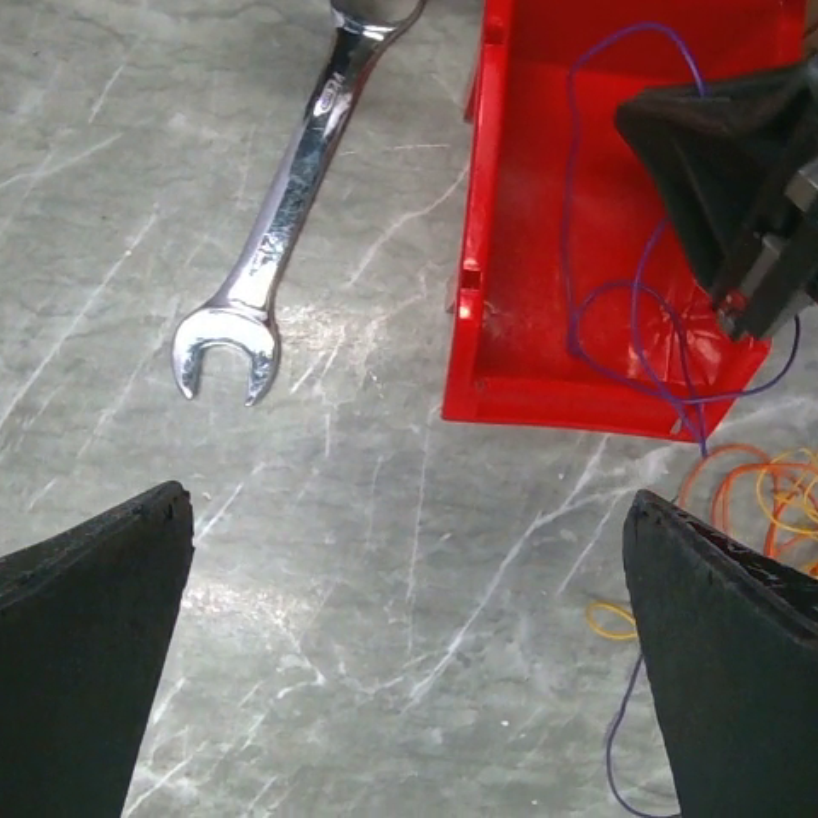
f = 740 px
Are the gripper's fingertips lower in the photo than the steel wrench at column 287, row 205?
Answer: Yes.
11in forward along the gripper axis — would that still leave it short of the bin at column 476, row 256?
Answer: no
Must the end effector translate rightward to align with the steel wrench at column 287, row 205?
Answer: no
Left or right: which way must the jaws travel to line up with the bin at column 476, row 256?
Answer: Right for the bin at column 476, row 256.
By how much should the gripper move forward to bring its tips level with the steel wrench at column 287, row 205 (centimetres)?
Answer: The steel wrench at column 287, row 205: 20.6cm.
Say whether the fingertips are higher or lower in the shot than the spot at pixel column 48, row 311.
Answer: In the shot, the fingertips appear lower than the spot at pixel column 48, row 311.
